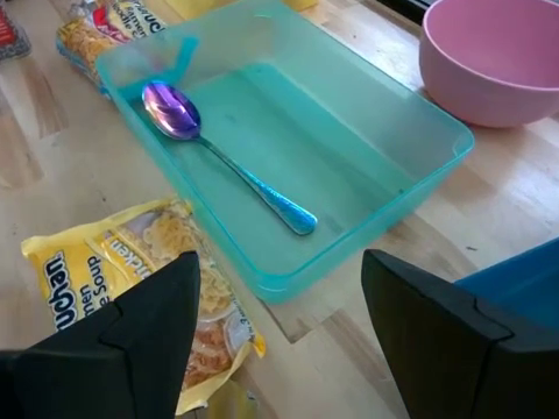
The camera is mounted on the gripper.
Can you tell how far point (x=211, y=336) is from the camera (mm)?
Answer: 213 millimeters.
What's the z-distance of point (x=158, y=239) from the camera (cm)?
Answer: 24.1 centimeters.
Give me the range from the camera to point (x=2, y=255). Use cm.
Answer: 27.1 centimeters.
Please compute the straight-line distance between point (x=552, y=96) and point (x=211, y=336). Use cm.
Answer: 30.4 centimeters.
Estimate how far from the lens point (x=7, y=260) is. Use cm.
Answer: 27.0 centimeters.
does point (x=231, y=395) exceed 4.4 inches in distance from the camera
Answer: Yes.
